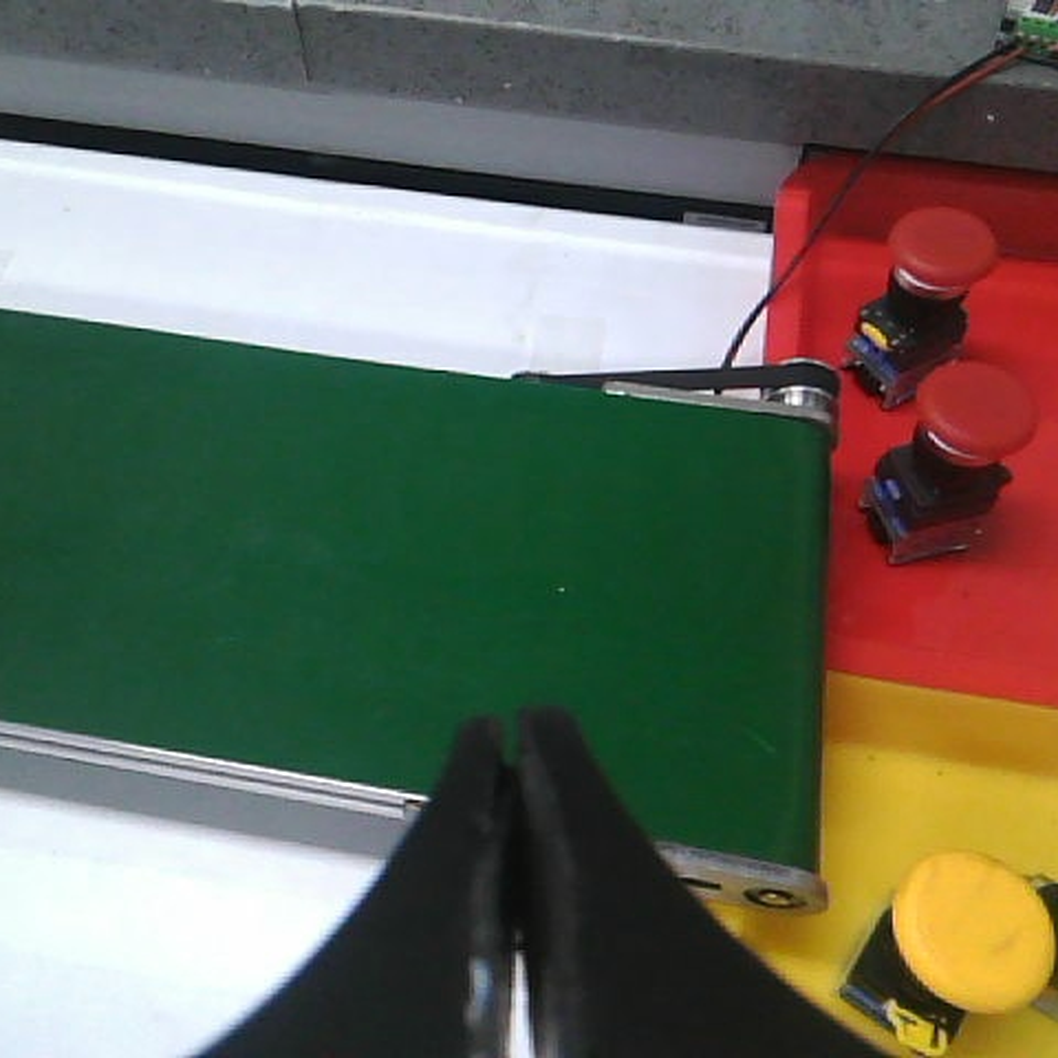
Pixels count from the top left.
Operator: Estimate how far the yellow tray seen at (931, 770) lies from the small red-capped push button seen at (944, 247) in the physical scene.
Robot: 18.6 cm
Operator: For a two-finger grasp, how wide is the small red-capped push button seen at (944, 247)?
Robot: 3.7 cm
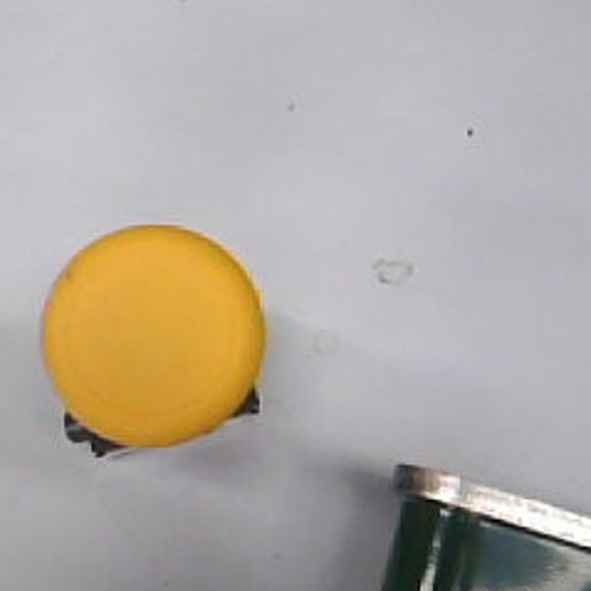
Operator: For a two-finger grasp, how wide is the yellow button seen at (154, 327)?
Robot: 3.7 cm
